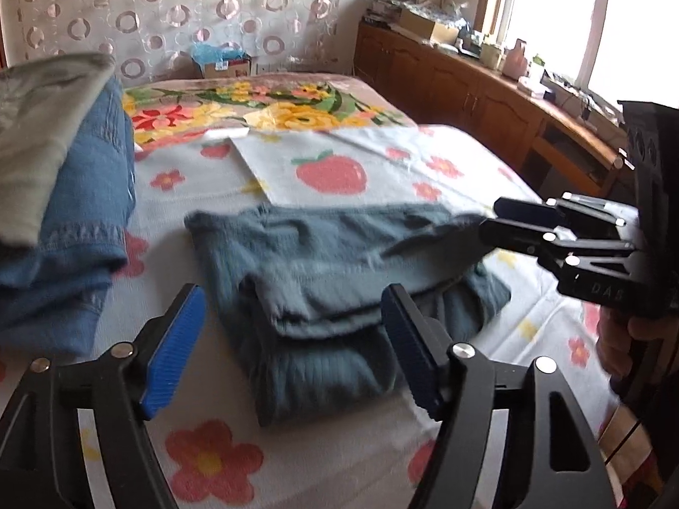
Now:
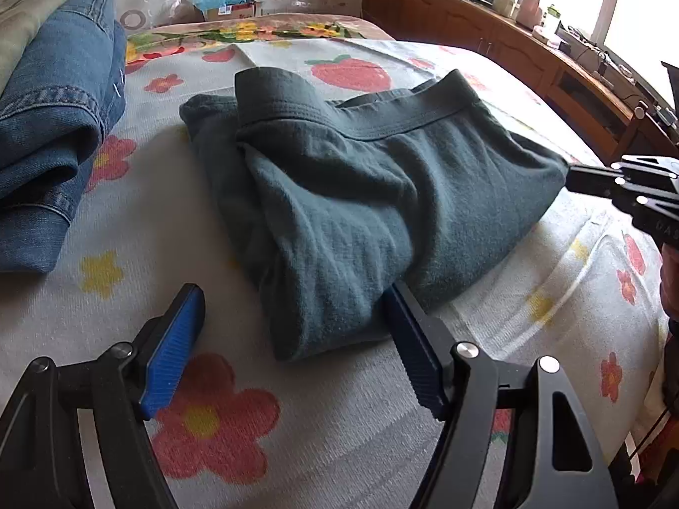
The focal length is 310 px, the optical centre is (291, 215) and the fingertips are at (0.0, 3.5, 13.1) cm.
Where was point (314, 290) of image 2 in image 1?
[285, 385]
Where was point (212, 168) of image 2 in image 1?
[212, 279]
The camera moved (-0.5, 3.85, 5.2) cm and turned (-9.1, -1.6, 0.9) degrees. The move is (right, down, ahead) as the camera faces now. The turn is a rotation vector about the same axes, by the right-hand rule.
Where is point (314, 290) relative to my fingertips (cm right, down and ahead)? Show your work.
Match in image 1: (285, 385)
Lens distortion: too large to triangulate
Estimated depth: about 10.6 cm
Right of the camera = (x - centre x) * depth / focal length = (314 - 291) * 10.6 / 310 = 0.8 cm
Down from the camera = (y - centre y) * depth / focal length = (290 - 215) * 10.6 / 310 = 2.6 cm
From the fingertips = (right, down, depth) - fingertips = (0.8, 2.6, 10.6) - (0.0, 3.5, 13.1) = (0.8, -0.9, -2.5) cm
Between the fingers? maybe
